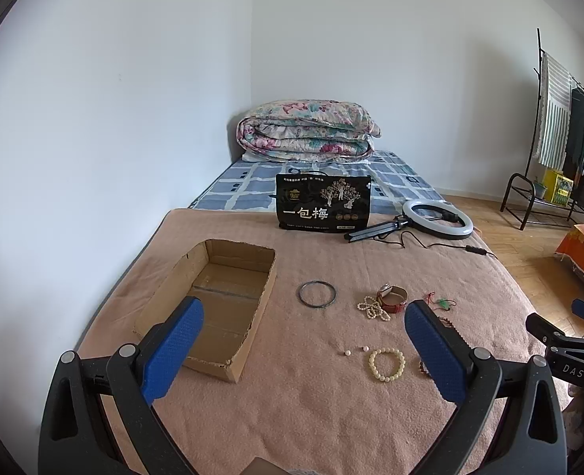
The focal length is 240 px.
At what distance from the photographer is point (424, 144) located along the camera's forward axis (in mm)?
1544

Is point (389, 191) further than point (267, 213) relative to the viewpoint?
Yes

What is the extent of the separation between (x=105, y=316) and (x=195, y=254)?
24.2cm

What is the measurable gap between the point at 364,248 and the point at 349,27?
1561 mm

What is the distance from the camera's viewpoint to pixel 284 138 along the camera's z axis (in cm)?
118.0

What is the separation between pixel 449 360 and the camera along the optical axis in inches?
2.60

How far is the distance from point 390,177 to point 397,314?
0.864 m

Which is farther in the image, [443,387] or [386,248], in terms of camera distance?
[386,248]

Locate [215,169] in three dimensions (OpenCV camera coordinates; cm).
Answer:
(-35.2, -31.0, 106.0)

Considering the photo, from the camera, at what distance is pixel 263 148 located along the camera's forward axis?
1190 millimetres

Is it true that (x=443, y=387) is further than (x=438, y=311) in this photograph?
No

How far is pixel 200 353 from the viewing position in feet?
1.082

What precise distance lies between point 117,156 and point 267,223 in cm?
43.5

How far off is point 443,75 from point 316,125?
1166mm

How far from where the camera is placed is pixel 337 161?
1229mm

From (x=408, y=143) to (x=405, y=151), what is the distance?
64 millimetres

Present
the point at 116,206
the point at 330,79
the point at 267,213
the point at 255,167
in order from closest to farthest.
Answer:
1. the point at 116,206
2. the point at 267,213
3. the point at 255,167
4. the point at 330,79

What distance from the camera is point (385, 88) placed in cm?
137.0

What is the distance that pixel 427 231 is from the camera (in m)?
0.628

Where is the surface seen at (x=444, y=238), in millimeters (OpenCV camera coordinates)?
(436, 5, 606)

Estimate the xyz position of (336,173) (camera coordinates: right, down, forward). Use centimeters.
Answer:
(20.7, -29.5, 109.6)

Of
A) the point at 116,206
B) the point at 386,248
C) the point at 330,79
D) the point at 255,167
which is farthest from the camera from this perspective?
the point at 330,79

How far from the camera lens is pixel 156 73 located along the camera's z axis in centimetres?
49.4
